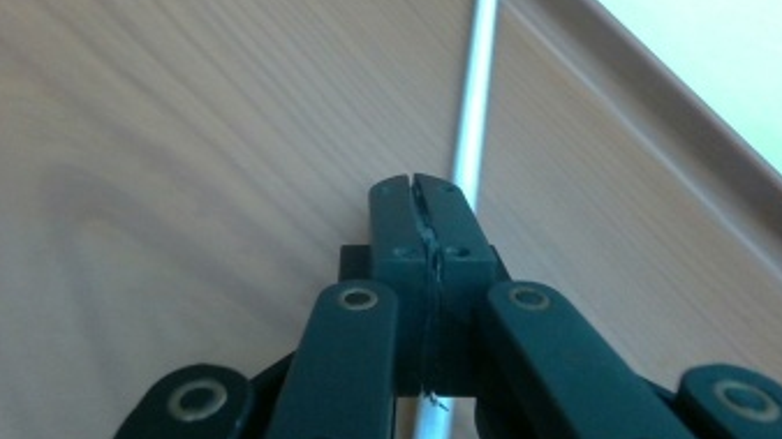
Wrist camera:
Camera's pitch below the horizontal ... 75°
